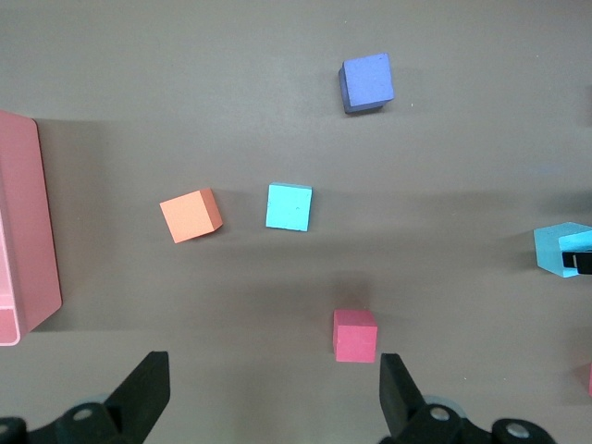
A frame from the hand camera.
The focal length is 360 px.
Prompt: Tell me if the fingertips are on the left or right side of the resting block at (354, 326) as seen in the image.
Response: left

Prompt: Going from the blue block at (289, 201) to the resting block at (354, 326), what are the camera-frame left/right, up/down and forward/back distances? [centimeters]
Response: 9.6cm to the right, 18.2cm down, 3.3cm forward

